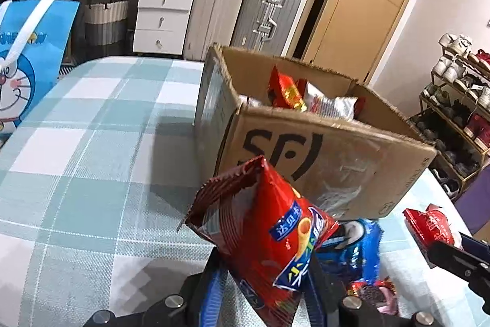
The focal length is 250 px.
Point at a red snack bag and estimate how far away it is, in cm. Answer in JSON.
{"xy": [265, 230], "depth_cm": 9.5}
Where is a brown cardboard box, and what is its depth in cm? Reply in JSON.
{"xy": [354, 170], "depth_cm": 21.9}
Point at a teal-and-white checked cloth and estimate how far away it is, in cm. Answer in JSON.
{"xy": [73, 215], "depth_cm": 18.9}
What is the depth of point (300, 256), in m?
0.096
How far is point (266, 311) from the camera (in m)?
0.102
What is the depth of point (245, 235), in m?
0.098
